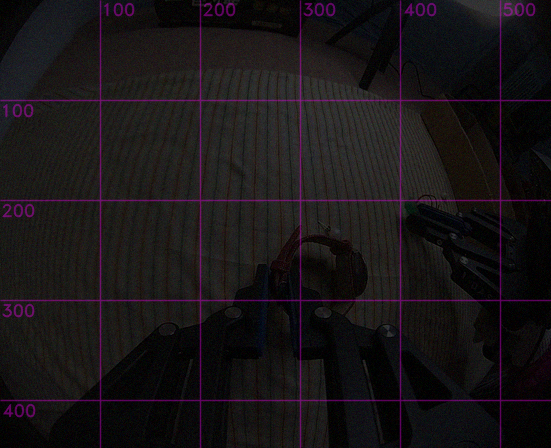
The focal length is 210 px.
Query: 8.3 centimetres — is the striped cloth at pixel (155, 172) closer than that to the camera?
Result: No
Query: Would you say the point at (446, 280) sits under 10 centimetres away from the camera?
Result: No
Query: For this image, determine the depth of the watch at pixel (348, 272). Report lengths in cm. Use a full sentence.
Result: As far as I can tell, the watch at pixel (348, 272) is 12.8 centimetres from the camera.
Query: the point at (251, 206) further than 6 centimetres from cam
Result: Yes
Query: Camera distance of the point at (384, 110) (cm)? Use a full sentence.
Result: The range from the camera to the point at (384, 110) is 22.9 centimetres.
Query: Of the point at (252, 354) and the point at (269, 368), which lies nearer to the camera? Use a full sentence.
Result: For the point at (252, 354) versus the point at (269, 368), closer to the camera is the point at (252, 354).
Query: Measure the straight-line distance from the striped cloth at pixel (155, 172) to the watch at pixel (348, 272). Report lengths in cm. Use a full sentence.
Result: The actual distance between the striped cloth at pixel (155, 172) and the watch at pixel (348, 272) is close to 15.0 centimetres.
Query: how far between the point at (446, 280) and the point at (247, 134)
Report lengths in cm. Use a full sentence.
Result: Taking depth into account, the point at (446, 280) and the point at (247, 134) are 25.8 centimetres apart.
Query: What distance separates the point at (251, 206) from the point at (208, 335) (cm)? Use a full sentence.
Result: Between the point at (251, 206) and the point at (208, 335), the distance is 9.5 centimetres.
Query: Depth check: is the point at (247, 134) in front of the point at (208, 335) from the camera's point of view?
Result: No
